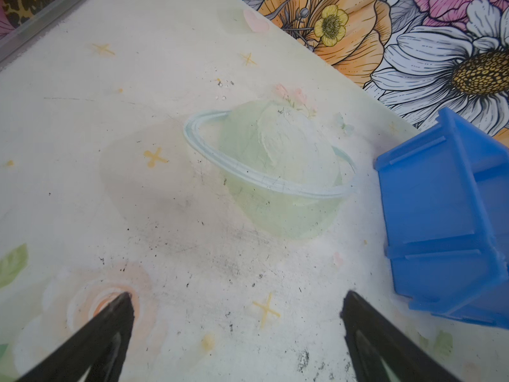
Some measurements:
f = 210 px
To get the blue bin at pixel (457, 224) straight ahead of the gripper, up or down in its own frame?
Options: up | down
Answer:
down
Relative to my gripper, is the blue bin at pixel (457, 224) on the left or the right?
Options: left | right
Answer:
right
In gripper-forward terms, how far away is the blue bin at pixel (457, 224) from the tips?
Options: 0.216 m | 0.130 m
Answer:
0.130 m
